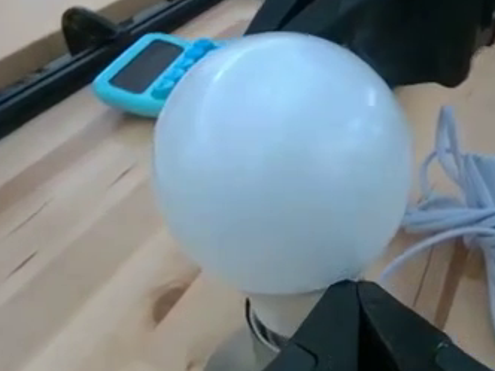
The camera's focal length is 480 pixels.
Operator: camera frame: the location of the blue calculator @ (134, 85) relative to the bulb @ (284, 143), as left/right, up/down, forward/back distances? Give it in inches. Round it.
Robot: Left: 5 inches, up: 4 inches and forward: 11 inches
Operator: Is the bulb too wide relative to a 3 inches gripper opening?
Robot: No
